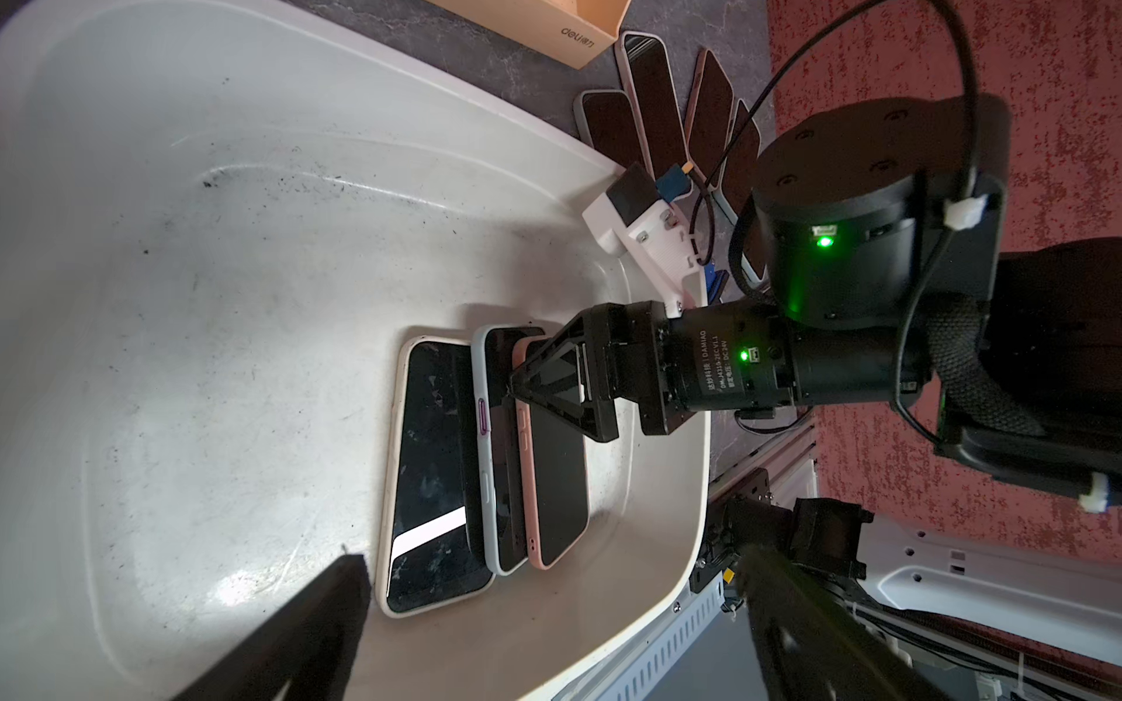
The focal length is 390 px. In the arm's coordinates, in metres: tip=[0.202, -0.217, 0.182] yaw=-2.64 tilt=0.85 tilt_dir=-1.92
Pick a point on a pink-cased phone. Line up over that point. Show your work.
Pink-cased phone: pixel (558, 486)
Going straight down, the gripper lands at: (364, 455)
Offset right in the picture ≈ 0.123 m
Offset up in the picture ≈ -0.033 m
Picture right, in the arm's axes = (cos(yaw), sin(yaw)) = (cos(-2.64), sin(-2.64)) = (-0.877, -0.481)
Picture up, in the arm's axes = (-sin(yaw), cos(yaw)) = (0.481, -0.877)
Move = offset right · picture right + offset up · picture up = 0.123 · (-0.877, -0.481) + (-0.033) · (0.481, -0.877) = (-0.124, -0.030) m
Target = tip + move = (0.202, -0.217) + (-0.124, -0.030) = (0.078, -0.247) m
Length of the move = √((-0.124)² + (-0.030)²) = 0.128 m
Lined up before moving (within 0.02 m)? 0.128 ≥ 0.02, so no
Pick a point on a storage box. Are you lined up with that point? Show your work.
Storage box: pixel (211, 303)
Going straight down, the gripper lands at: (364, 455)
Offset right in the picture ≈ -0.067 m
Offset up in the picture ≈ 0.075 m
Picture right, in the arm's axes = (cos(yaw), sin(yaw)) = (cos(-2.64), sin(-2.64)) = (-0.877, -0.481)
Picture up, in the arm's axes = (-sin(yaw), cos(yaw)) = (0.481, -0.877)
Move = offset right · picture right + offset up · picture up = -0.067 · (-0.877, -0.481) + 0.075 · (0.481, -0.877) = (0.095, -0.034) m
Target = tip + move = (0.202, -0.217) + (0.095, -0.034) = (0.297, -0.251) m
Length of the move = √(0.095² + (-0.034)²) = 0.101 m
Lined up (within 0.02 m)? 0.101 ≥ 0.02, so no
